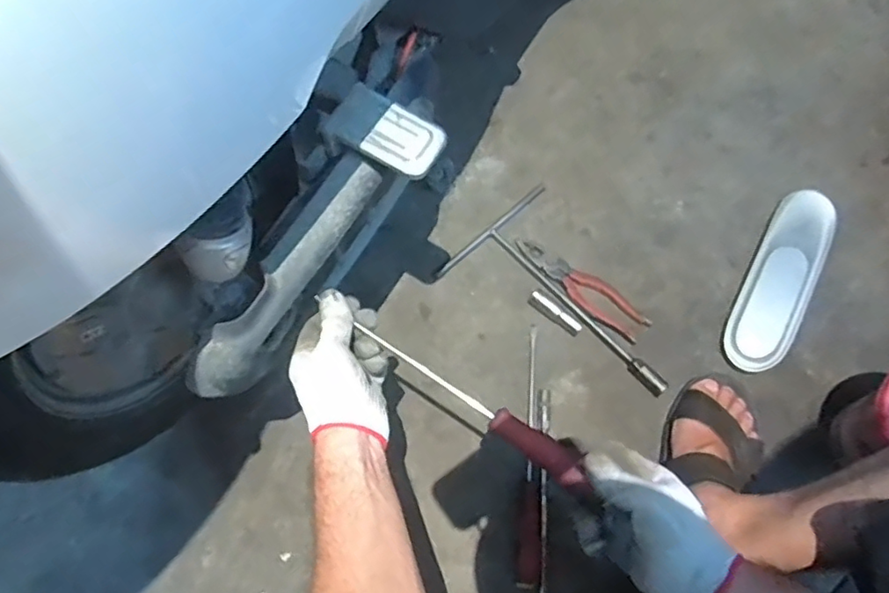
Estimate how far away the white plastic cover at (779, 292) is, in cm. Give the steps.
Edge pixels: (816, 190), (743, 372)
True span across the line of sight ≈ 24.7 cm
Span in pixels = √((816 − 743)² + (372 − 190)²) = 196 px
Focal length ≈ 580 px
Distance from the camera = focal length × true span ÷ span in pixels = 580 × 24.7 ÷ 196 = 73.1 cm
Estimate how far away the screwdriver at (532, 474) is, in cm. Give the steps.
Edge pixels: (537, 329), (527, 589)
True span across the line of sight ≈ 30.4 cm
Span in pixels = √((537 − 527)² + (589 − 329)²) = 260 px
Distance from the camera = focal length × true span ÷ span in pixels = 580 × 30.4 ÷ 260 = 67.8 cm
